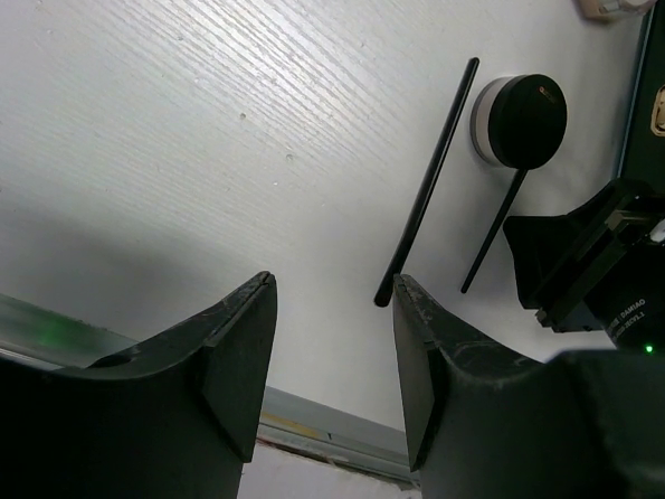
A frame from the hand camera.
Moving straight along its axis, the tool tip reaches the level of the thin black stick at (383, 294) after 78 millimetres.
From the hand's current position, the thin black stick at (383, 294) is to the right.
